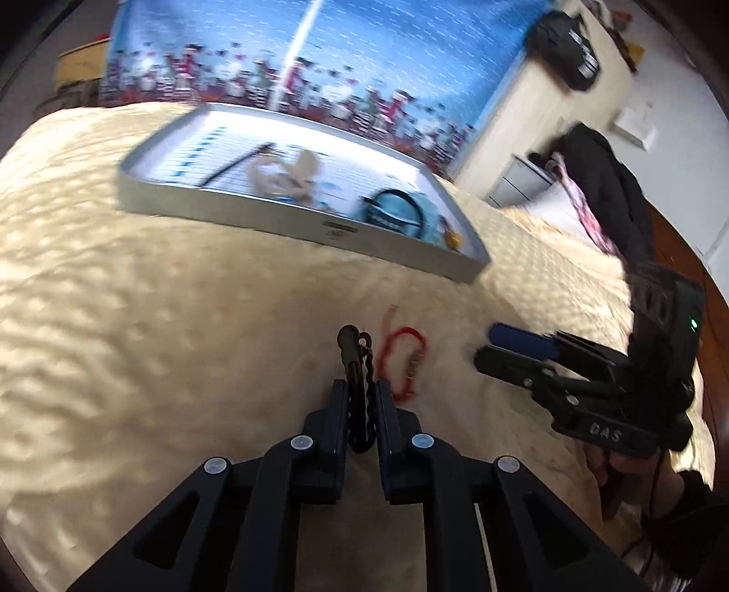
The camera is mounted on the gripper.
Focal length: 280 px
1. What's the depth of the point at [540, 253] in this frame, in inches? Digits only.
15.2
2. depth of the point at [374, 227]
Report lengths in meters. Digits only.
0.202
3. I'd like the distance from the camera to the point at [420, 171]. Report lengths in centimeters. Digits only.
40.2
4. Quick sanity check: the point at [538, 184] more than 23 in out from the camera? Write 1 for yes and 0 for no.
1
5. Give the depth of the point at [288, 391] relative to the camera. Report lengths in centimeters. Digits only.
12.3
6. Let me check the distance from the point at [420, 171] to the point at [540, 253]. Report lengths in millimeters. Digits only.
239
